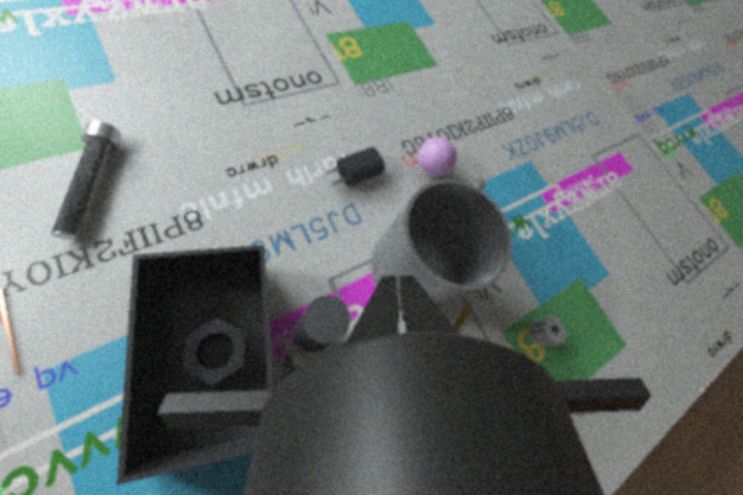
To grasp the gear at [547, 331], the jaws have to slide right.
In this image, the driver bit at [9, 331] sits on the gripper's left.
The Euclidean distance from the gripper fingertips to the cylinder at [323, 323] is 11.8 cm.
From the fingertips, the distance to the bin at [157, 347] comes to 22.3 cm.
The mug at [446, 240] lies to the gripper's right.
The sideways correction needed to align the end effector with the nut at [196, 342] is 13.2 cm to the left.
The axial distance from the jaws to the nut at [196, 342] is 6.3 cm.
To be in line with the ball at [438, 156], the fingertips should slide 5.8 cm to the right.
